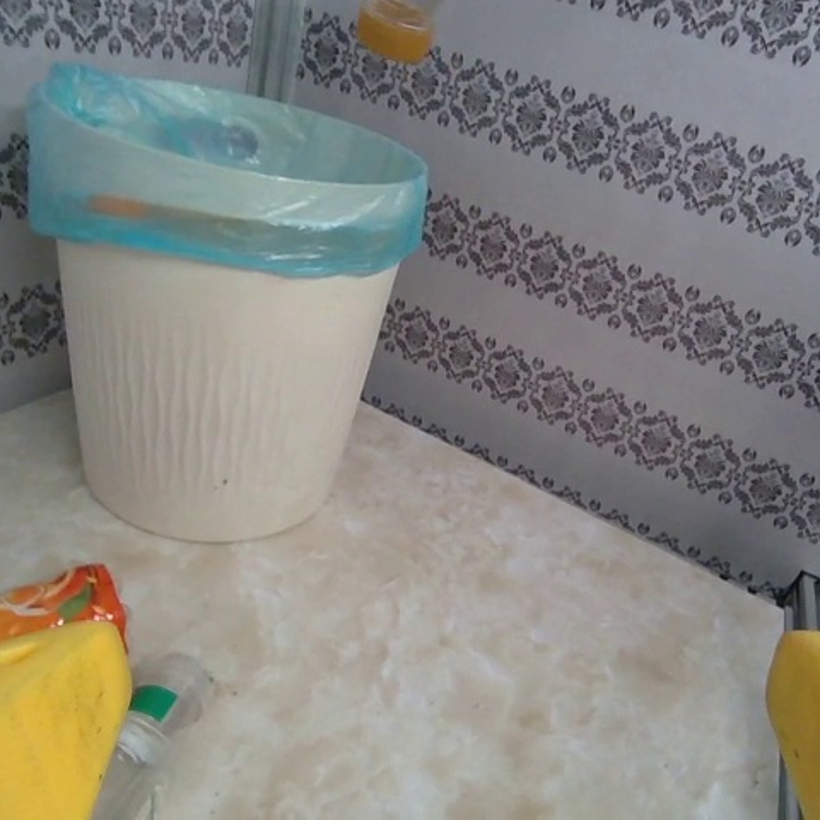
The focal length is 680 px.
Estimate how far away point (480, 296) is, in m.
0.745
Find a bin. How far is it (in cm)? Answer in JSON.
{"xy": [236, 231], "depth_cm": 38.4}
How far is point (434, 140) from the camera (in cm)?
70.2
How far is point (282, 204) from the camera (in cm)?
38.4
